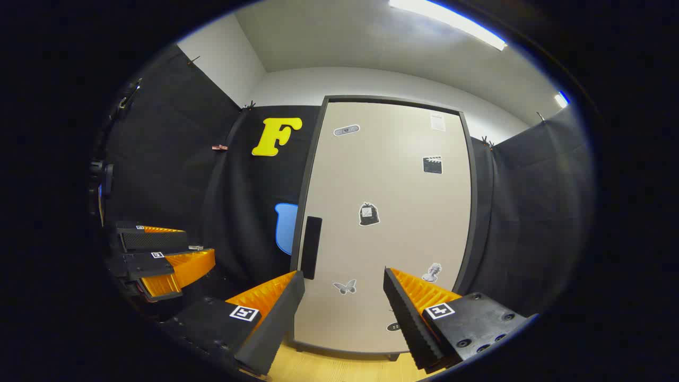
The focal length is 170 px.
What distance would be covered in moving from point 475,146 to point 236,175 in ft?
5.193

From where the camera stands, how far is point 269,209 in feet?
2.618

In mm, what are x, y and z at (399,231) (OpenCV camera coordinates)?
(114, 80, 308)

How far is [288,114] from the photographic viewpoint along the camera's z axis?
3.040 ft

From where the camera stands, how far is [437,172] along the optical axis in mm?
311

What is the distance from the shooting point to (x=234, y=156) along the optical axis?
86.2 cm

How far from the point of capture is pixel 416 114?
0.350m

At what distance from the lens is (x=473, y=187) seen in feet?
0.917

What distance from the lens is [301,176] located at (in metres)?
0.812

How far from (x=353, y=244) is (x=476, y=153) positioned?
3.821 ft

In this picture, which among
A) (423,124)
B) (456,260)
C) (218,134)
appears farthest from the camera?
(218,134)

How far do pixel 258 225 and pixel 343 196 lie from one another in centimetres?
64.1

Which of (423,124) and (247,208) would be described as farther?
(247,208)

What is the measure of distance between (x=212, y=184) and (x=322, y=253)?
2.883 feet

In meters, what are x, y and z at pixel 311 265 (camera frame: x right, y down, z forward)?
(-0.060, 0.166, 0.322)

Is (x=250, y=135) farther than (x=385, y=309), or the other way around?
(x=250, y=135)

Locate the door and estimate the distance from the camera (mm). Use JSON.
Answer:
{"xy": [392, 223], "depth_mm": 313}

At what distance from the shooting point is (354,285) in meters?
0.300
